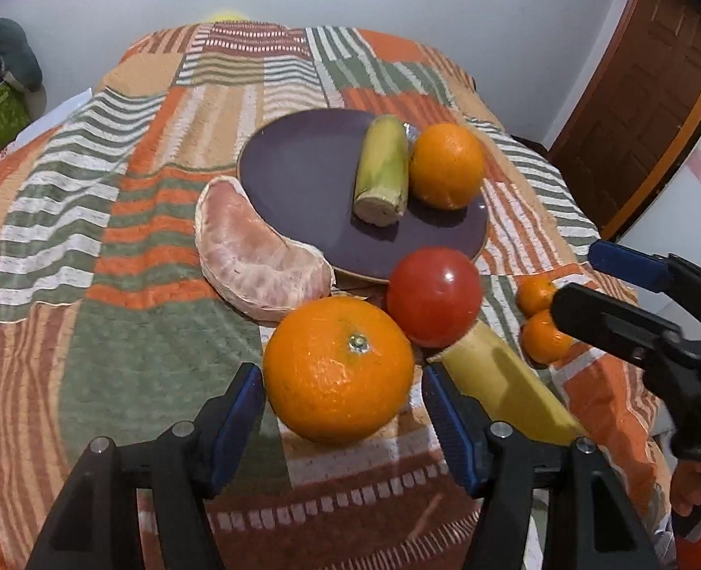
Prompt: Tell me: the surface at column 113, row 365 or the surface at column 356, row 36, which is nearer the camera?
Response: surface at column 113, row 365

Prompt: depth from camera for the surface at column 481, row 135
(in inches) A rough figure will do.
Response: 14

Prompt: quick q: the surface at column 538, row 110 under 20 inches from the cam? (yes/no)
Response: No.

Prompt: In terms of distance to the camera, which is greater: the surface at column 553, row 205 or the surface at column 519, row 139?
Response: surface at column 519, row 139

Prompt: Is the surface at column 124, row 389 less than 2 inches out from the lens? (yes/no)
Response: No.

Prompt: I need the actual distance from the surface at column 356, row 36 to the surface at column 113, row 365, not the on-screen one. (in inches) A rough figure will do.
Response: 24

